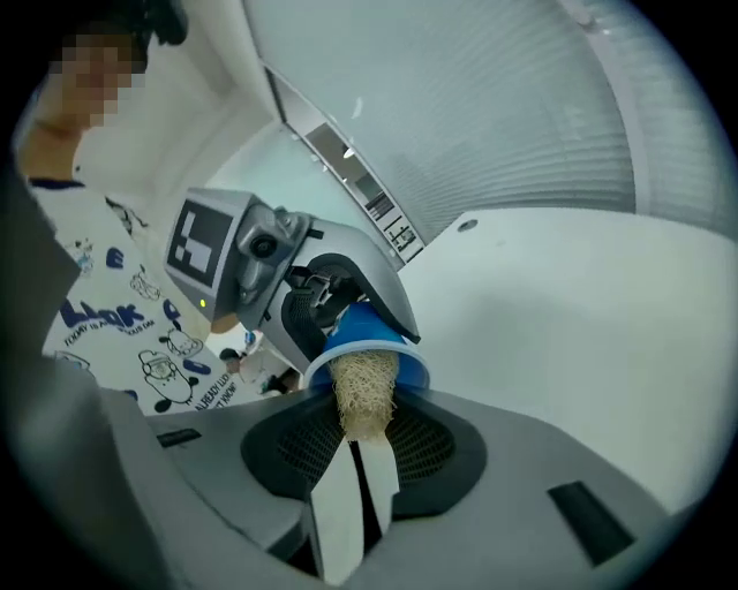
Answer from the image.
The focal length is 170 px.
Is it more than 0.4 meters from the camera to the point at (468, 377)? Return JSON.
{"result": false}
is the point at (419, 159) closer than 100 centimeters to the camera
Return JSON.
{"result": true}
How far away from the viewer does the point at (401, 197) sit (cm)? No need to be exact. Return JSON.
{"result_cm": 88}
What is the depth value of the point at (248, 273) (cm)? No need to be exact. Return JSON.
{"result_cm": 11}
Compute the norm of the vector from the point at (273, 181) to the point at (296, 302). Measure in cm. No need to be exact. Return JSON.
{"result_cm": 194}
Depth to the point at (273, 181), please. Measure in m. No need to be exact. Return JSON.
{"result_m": 1.43}
